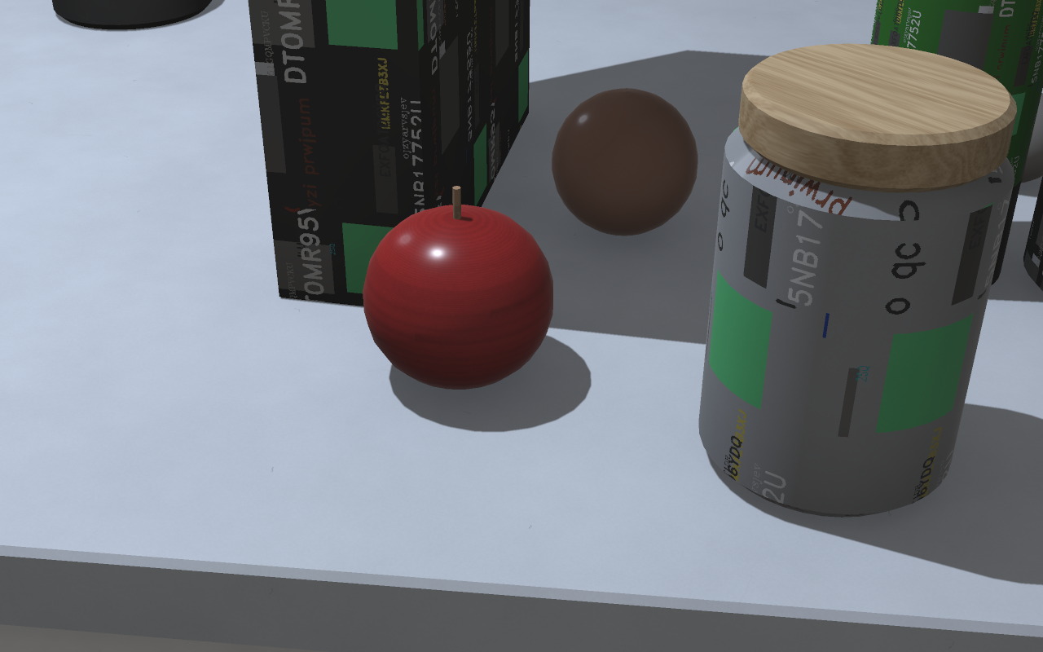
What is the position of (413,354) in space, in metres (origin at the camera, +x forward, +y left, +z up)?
(0.390, 0.033, -0.009)

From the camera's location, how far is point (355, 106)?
0.420m

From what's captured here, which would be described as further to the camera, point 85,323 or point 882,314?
point 85,323

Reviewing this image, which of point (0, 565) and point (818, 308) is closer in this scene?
point (818, 308)

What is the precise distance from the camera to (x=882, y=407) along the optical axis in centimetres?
33.6

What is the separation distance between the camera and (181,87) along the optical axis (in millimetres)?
645

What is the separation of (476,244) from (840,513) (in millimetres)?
131

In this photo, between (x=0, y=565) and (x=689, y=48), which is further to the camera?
(x=689, y=48)

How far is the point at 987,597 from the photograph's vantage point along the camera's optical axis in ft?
1.098

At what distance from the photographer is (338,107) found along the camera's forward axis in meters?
0.422

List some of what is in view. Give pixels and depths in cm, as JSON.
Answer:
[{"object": "jar", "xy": [852, 273], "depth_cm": 31.6}]

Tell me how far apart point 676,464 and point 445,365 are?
0.076 meters

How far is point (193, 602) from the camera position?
35.1 centimetres

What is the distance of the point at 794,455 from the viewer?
348 mm

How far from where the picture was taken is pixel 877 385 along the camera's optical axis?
0.332m

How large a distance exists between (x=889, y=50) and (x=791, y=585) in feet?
0.483

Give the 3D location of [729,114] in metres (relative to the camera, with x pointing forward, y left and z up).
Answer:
(0.619, -0.100, 0.102)

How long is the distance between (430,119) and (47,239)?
175 mm
